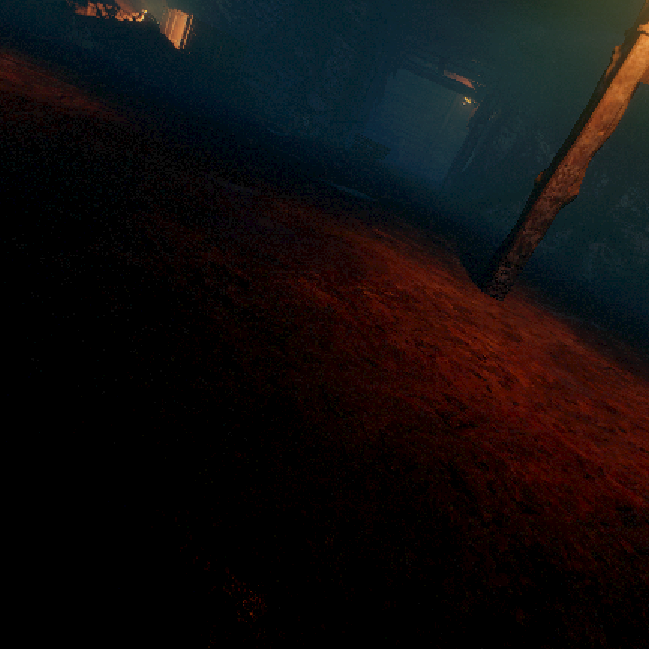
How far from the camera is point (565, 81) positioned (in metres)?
12.6

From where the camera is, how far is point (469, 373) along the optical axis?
10.2ft

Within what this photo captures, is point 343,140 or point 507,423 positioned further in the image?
point 343,140

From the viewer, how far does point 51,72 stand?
21.3 feet

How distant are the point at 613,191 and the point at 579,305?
5935mm

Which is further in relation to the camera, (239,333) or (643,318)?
(643,318)

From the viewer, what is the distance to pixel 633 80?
4.65m

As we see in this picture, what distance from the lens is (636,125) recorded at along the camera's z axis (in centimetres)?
1067

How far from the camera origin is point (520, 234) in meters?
5.31

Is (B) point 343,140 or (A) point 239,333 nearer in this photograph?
(A) point 239,333

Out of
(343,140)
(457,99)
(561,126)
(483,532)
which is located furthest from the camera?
(457,99)

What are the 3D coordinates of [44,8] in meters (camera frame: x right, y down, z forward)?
(-7.55, -8.53, 11.91)

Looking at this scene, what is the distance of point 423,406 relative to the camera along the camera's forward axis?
2.43 metres

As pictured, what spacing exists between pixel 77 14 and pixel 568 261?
13.7m

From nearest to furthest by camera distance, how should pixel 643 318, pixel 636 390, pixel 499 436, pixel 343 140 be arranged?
pixel 499 436, pixel 636 390, pixel 643 318, pixel 343 140

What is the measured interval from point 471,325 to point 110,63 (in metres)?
11.1

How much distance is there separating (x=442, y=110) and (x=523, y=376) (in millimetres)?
23318

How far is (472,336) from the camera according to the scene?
12.4 feet

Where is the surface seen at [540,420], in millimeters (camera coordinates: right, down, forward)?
(1267, 551, 2959)

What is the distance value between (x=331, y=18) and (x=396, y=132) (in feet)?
31.2

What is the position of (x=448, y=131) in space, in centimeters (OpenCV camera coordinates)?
(637, -1006, 2441)

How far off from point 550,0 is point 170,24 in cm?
1030

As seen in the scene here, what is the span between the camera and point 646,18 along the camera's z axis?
4.58 metres
